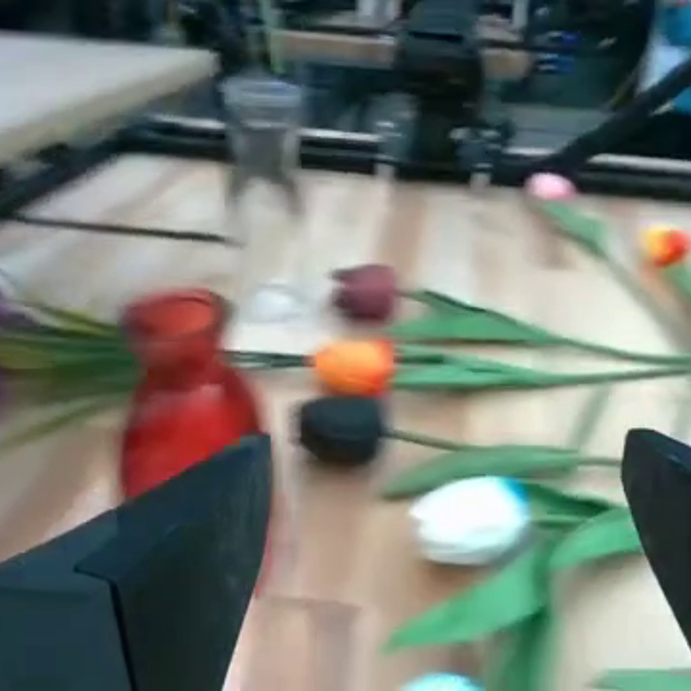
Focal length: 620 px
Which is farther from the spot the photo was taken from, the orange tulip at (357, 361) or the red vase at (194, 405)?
the orange tulip
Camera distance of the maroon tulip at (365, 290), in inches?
The maroon tulip at (365, 290) sits about 16.1 inches away.
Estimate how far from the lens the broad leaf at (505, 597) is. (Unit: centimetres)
I'd estimate 22.0 centimetres.
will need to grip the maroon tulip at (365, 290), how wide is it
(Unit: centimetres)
Looks like 4.2 centimetres.
